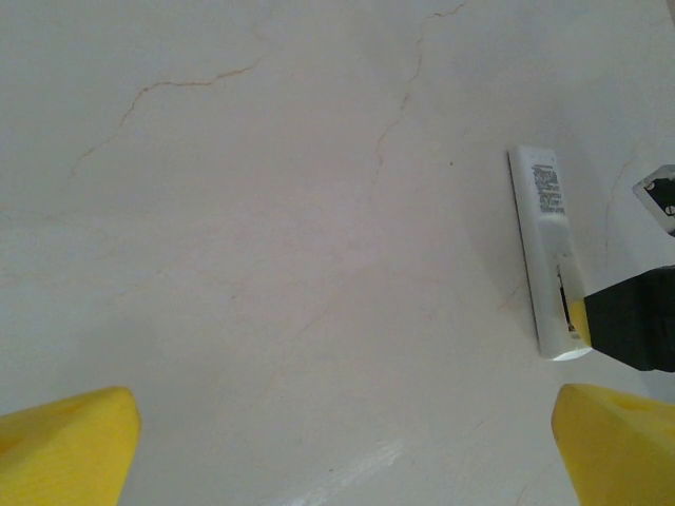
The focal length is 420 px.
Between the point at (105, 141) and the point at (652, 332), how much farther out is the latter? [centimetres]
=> Approx. 3.4 cm
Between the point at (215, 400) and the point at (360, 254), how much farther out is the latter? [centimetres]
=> Approx. 5.6 cm
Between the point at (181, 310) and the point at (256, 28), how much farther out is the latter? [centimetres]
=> Approx. 5.0 cm
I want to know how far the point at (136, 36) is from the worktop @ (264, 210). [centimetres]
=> Approx. 12.2 cm
